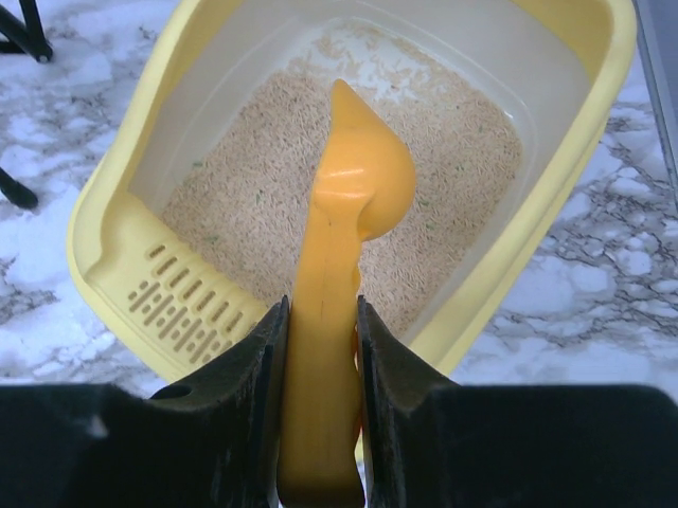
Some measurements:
Prompt: Tell me how far into the scene point (316, 316) sits, measured from the camera.
Response: 125 millimeters

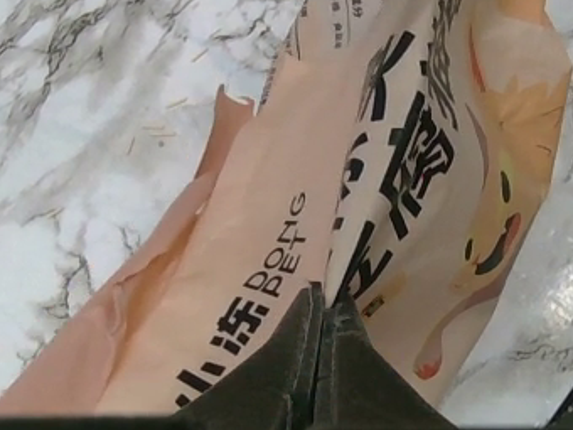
Prompt: Tell me how far into the scene point (145, 398) sits, measured from the camera.
Response: 170 millimeters

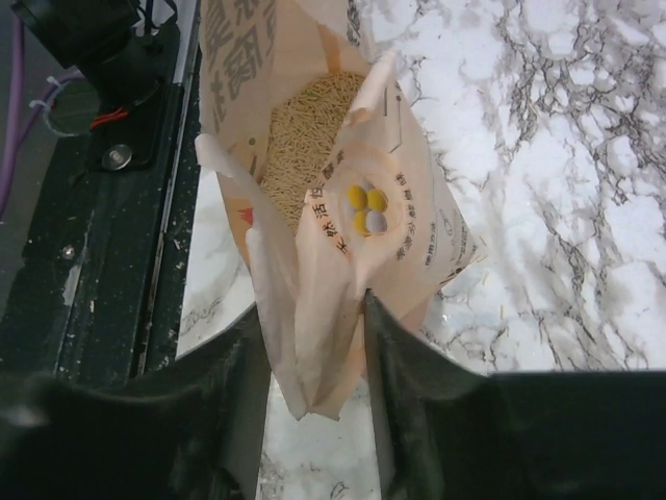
Prompt: Tell me how far into the scene point (348, 278) sits, measured from the camera.
Response: 138 millimeters

